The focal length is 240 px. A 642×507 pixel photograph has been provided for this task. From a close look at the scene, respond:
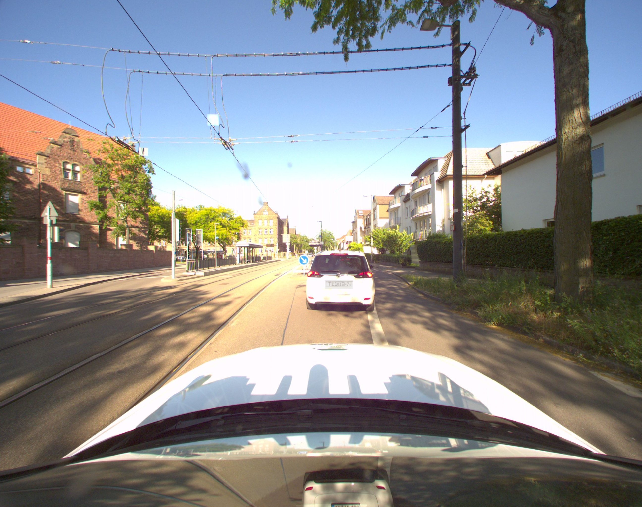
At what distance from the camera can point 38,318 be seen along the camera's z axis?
6342 millimetres

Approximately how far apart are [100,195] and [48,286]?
25.3 meters

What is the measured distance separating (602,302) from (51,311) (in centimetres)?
1324

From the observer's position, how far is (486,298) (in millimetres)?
5597

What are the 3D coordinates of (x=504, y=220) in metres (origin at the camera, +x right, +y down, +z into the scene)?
(12.48, -2.19, 16.76)

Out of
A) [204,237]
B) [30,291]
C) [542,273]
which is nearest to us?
[542,273]

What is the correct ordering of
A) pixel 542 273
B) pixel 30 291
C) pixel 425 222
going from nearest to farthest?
1. pixel 542 273
2. pixel 30 291
3. pixel 425 222

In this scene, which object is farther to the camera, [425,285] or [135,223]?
[135,223]

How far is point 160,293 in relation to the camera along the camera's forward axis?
32.9 ft

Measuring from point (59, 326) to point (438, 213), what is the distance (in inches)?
1052

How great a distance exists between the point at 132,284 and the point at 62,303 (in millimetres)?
5182

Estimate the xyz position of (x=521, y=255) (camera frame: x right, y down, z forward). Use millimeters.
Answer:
(7812, 125, 9596)

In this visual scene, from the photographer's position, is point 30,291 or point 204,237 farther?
point 204,237

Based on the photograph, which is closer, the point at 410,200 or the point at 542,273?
the point at 542,273

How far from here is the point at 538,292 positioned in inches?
196

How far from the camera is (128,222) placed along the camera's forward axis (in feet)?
119

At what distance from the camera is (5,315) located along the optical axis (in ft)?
21.8

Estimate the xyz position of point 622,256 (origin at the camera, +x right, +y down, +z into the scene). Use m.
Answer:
(7.88, 0.12, 6.37)

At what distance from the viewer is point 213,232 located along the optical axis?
5192 cm

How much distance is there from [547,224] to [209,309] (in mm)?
17717

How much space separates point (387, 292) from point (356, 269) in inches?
162

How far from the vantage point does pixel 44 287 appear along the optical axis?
1165cm

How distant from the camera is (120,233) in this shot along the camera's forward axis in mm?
32764
